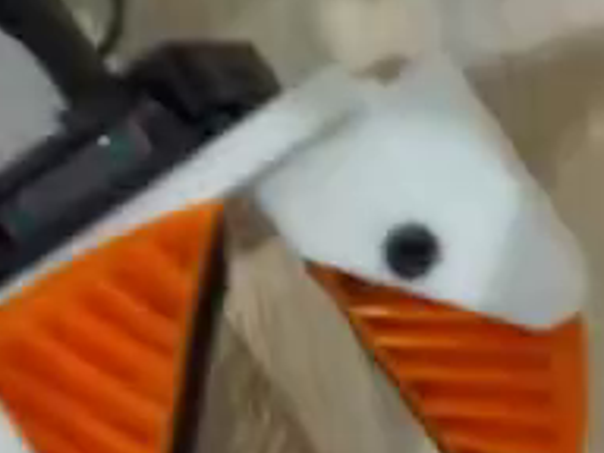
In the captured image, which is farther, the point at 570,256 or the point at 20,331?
the point at 570,256

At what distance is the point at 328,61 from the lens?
38.3 cm

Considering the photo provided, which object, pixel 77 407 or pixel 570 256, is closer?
pixel 77 407

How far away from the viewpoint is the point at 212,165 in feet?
0.635

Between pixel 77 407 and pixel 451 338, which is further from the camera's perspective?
pixel 451 338

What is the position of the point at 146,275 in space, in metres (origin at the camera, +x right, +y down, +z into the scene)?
(-0.021, 0.007, 0.163)

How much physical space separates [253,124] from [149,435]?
7.2 centimetres

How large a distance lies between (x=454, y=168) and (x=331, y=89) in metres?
0.026

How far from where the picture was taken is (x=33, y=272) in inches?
7.99

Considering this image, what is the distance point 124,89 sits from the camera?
20.1cm

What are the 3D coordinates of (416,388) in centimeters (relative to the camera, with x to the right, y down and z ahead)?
(2.2, 3.0, 21.6)

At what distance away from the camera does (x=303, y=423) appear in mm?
406

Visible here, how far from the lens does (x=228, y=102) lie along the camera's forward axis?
21.3 centimetres

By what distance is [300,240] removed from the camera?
207 millimetres

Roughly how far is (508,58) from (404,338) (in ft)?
0.573

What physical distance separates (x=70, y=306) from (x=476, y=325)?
8.3 centimetres

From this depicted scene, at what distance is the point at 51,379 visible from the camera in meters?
0.144

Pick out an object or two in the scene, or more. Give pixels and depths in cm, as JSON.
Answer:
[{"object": "white holder", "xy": [401, 231], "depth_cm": 20.4}]
